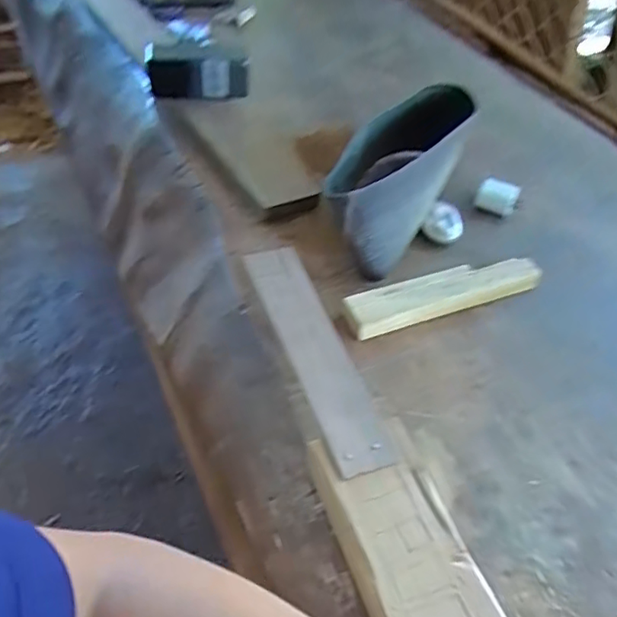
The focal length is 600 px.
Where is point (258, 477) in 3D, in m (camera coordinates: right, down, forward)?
(-0.040, 0.136, 0.484)

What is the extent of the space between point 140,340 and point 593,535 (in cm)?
110.0

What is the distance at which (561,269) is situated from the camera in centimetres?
64.3

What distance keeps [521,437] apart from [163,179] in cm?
51.5

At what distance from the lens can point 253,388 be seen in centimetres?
52.7

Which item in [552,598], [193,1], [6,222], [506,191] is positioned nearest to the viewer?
[552,598]

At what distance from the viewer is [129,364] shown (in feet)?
4.360

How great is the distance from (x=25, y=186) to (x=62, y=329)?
1.737 feet

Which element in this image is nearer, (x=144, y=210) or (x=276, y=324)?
(x=276, y=324)

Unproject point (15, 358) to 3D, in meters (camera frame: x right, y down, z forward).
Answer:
(-0.690, 0.117, 1.415)

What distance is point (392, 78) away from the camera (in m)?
0.969

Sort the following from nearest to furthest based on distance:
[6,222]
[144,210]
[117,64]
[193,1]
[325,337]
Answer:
1. [325,337]
2. [144,210]
3. [117,64]
4. [193,1]
5. [6,222]

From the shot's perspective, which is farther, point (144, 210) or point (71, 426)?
point (71, 426)

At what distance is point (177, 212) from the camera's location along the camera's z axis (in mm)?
734

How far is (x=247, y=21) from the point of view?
107.0 centimetres

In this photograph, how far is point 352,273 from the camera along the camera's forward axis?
1.987ft

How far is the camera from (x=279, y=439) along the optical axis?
479 millimetres

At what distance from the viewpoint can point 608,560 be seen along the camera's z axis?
1.385 feet

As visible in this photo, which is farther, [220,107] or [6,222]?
[6,222]

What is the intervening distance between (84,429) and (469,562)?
105.7cm

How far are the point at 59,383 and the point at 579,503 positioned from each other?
1142mm

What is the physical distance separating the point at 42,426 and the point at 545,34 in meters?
1.269

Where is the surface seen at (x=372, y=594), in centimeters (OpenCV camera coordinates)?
(3.9, 17.3, 36.3)
